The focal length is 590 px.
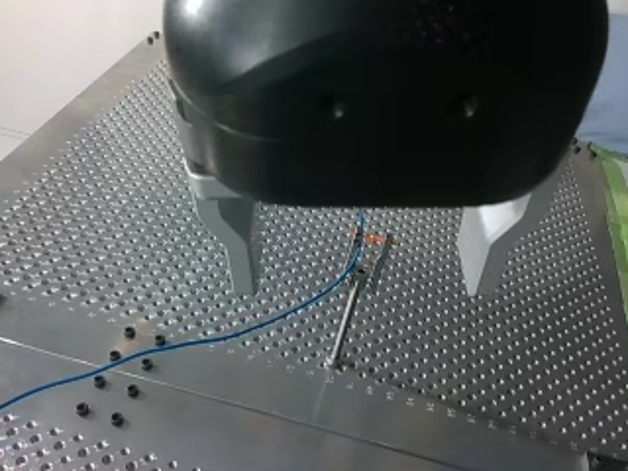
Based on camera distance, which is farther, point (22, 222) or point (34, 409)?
point (22, 222)

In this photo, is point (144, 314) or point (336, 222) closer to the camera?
point (144, 314)

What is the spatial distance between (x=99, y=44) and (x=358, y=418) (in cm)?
145.4

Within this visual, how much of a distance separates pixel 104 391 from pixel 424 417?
29.1 cm

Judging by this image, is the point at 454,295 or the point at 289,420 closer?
the point at 289,420

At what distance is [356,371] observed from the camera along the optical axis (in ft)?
1.911

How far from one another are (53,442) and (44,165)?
39.1 cm

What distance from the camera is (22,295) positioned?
1.919 ft

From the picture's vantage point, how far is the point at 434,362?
0.610 meters

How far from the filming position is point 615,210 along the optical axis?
0.904m

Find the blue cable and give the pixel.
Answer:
(222, 338)

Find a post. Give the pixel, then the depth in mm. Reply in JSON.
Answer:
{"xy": [350, 311], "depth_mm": 542}

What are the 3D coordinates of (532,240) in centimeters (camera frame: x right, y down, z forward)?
(29.7, 0.7, 80.8)

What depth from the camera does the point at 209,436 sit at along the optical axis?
0.502m

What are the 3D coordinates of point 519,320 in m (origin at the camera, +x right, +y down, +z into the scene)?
(0.235, 0.098, 0.679)

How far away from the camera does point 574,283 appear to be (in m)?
0.751

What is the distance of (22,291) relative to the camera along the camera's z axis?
58.9 centimetres

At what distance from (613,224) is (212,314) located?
610 millimetres

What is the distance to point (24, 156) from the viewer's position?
75.4 cm
